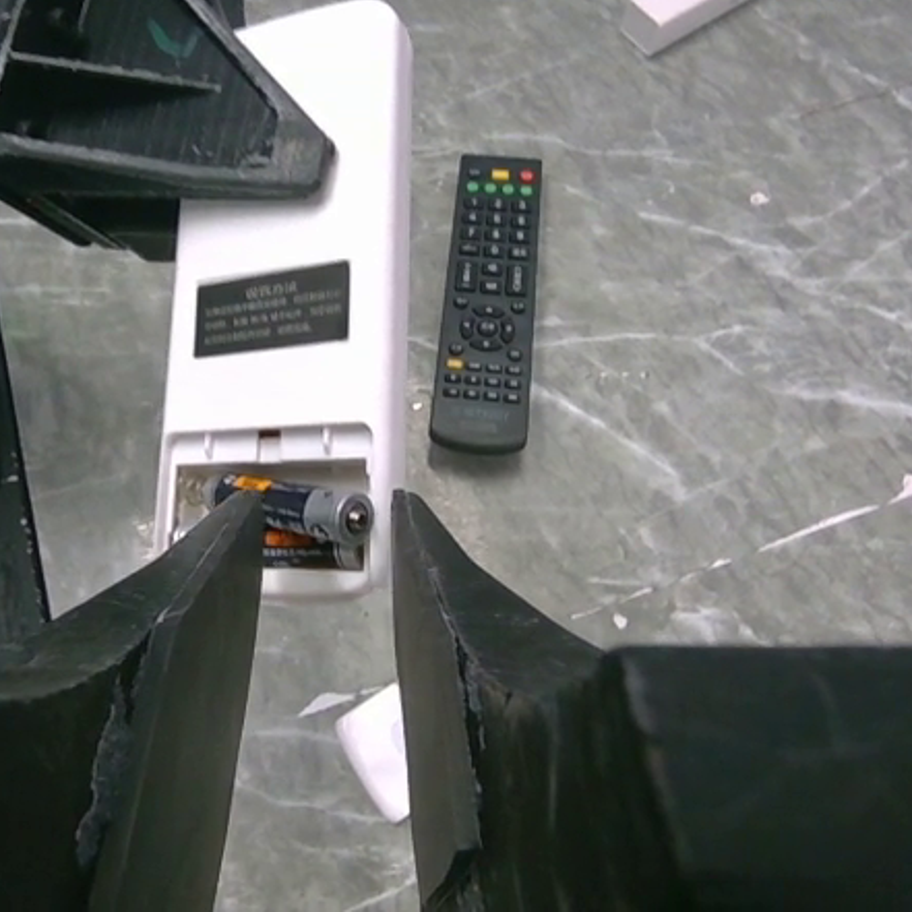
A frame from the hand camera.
**Report fingertip-to-grey-and-black battery at pixel (340, 518) range. In metres, please.**
About 0.005 meters

**How far does the arm still need to advance before the fingertips are even with the black remote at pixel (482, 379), in metres?**
About 0.189 meters

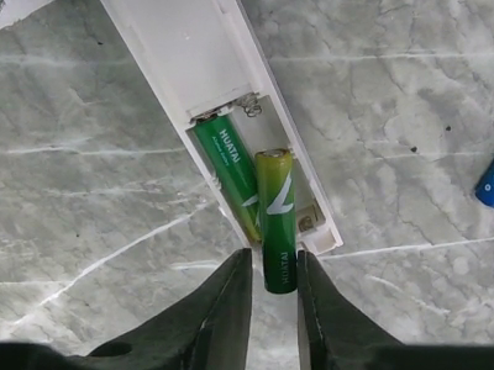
**Report fingertip-to-green battery at pixel (272, 163) range. In metres, please.**
About 0.031 meters

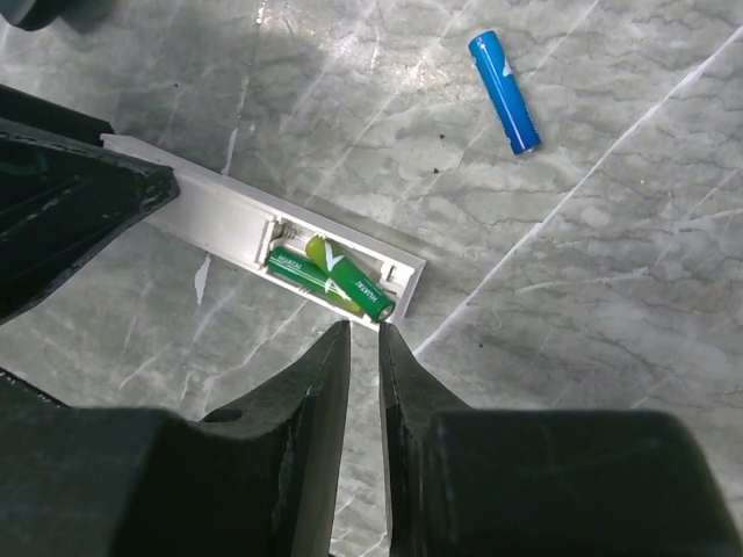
**Report fingertip-to-blue battery at pixel (491, 63) range. In metres, please.**
About 0.102 meters

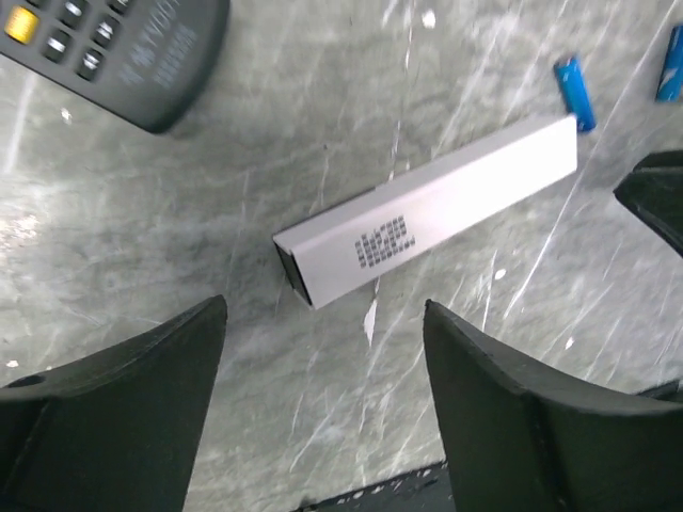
**Report fingertip-to-remote range. In metres, please.**
About 0.095 meters

